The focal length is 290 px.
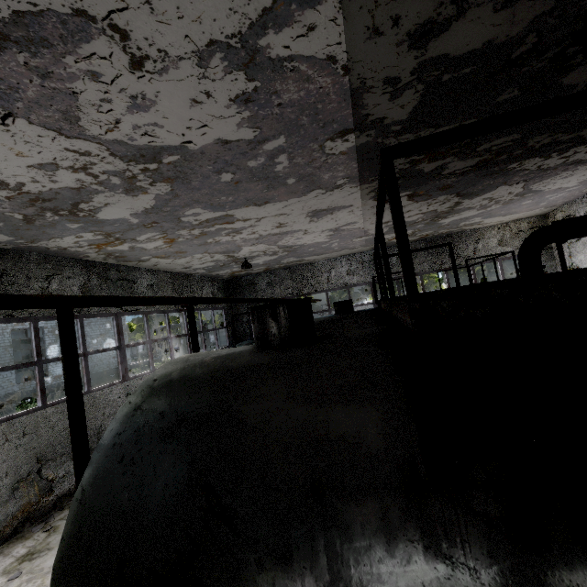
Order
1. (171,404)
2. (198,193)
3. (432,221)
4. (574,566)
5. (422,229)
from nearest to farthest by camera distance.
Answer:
1. (574,566)
2. (171,404)
3. (198,193)
4. (432,221)
5. (422,229)

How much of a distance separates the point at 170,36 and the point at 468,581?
182 inches

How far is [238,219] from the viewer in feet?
27.4

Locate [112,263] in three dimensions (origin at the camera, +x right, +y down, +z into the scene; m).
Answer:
(-6.63, -1.09, 10.73)

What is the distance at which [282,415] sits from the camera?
2162 millimetres

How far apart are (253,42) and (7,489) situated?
10.2 meters

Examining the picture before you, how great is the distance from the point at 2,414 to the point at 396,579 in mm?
31309

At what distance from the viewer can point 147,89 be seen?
3.45 m

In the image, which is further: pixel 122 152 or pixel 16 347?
pixel 16 347

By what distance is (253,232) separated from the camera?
32.2 feet

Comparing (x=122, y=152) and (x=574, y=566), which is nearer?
(x=574, y=566)

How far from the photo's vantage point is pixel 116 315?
10586 mm

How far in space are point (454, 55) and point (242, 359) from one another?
4.53m

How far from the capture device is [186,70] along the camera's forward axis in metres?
3.28

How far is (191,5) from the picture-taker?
2.64m

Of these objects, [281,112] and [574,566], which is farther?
[281,112]

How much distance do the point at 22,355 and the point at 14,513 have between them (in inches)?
1337

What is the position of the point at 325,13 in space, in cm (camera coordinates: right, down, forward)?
(31, -277, 290)

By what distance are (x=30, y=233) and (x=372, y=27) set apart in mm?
8146

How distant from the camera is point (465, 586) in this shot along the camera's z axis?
1.38 meters

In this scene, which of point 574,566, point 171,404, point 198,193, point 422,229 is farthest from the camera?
point 422,229

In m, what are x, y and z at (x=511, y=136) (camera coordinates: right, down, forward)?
(4.51, -3.26, 6.08)

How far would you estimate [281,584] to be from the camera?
1593 mm
